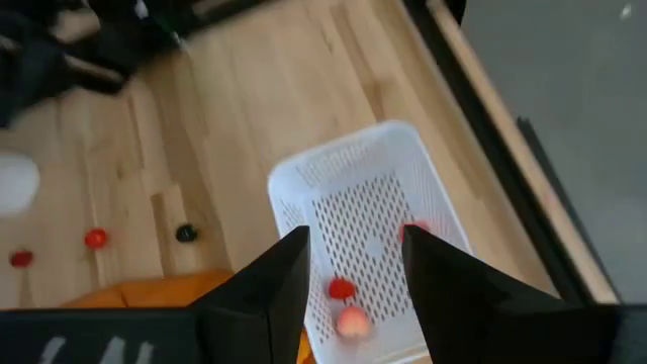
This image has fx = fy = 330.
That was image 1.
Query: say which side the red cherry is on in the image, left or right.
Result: Left
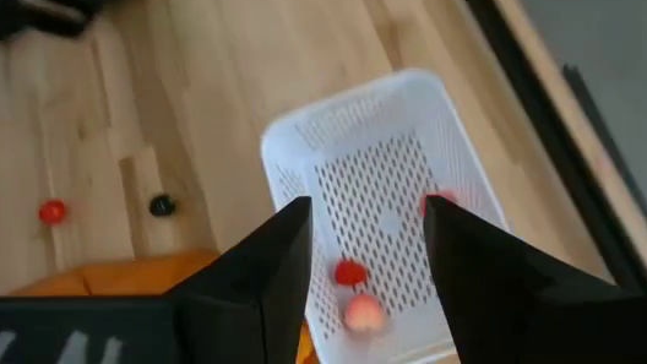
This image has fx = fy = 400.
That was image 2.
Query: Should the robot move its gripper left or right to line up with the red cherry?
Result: Left
